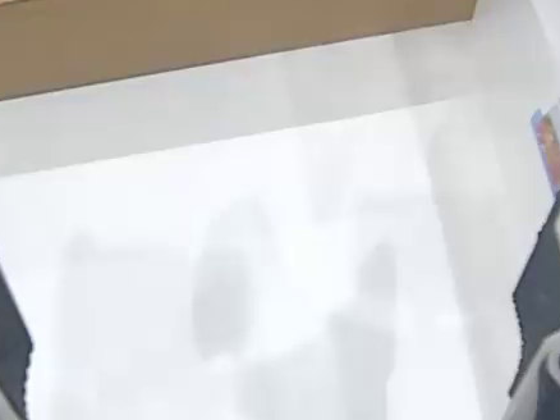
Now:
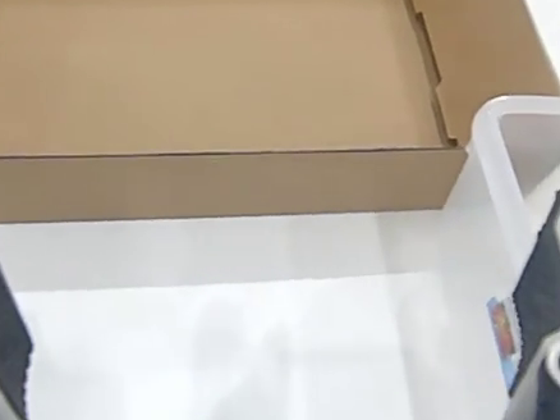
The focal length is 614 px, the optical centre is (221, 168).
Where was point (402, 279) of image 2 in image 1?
[429, 111]
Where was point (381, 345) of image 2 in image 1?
[406, 190]
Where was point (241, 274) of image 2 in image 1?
[229, 127]
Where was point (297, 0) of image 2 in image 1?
out of view
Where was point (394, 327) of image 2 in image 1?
[422, 166]
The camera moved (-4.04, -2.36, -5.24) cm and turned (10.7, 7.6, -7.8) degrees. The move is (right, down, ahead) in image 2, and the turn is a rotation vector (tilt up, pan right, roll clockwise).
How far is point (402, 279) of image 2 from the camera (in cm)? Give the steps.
Same point in image 1: (429, 111)
Lens distortion: small
Without the rotation = (429, 111) rotated by (-10.7, -7.6, 7.8) degrees = (340, 248)
Parallax in x = 340 - 402 = -62 px
Pixels from centre = 340 - 221 = 119 px
Depth = (focal length · move right - pixels from centre · move ahead) / parallax = (614 · (-4.04) - 119 · (-5.24)) / (-62) = (-2480.56 - (-623.56)) / (-62) = -1857 / (-62) = 30.0 cm
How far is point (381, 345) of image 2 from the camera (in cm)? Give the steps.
Same point in image 1: (406, 190)
Lens distortion: small
Without the rotation = (406, 190) rotated by (-10.7, -7.6, 7.8) degrees = (312, 324)
Parallax in x = 312 - 381 = -69 px
Pixels from centre = 312 - 221 = 91 px
Depth = (focal length · move right - pixels from centre · move ahead) / parallax = (614 · (-4.04) - 91 · (-5.24)) / (-69) = (-2480.56 - (-476.84)) / (-69) = -2003.72 / (-69) = 29.0 cm
